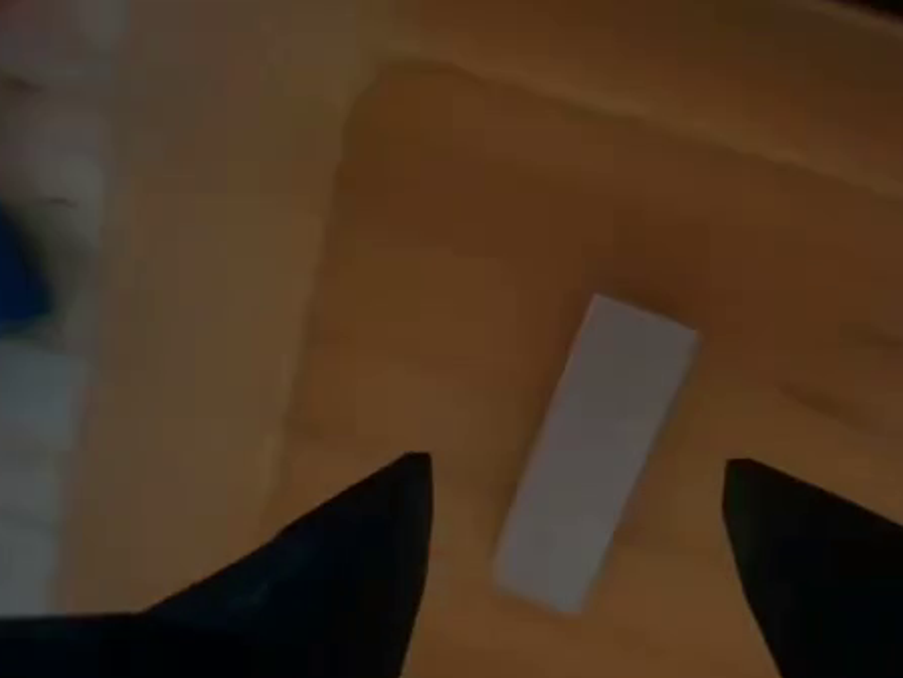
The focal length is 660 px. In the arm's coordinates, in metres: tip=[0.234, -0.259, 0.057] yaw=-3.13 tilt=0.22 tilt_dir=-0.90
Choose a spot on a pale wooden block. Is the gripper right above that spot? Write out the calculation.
Pale wooden block: at (634, 349)
Where the gripper would land: (595, 412)
Gap right in the picture ≈ 0.008 m
Gap up in the picture ≈ 0.016 m
Picture right, in the arm's axes = (cos(yaw), sin(yaw)) = (cos(-3.13), sin(-3.13)) = (-1.000, -0.012)
Picture up, in the arm's axes = (-sin(yaw), cos(yaw)) = (0.012, -1.000)
Move = gap right × picture right + gap up × picture up = 0.008 × (-1.000, -0.012) + 0.016 × (0.012, -1.000) = (-0.008, -0.016) m
Goal = tip + move = (0.234, -0.259) + (-0.008, -0.016) = (0.226, -0.275) m
Length of the move = √((-0.008)² + (-0.016)²) = 0.018 m
Lined up (within 0.02 m)? 0.018 < 0.02, so yes
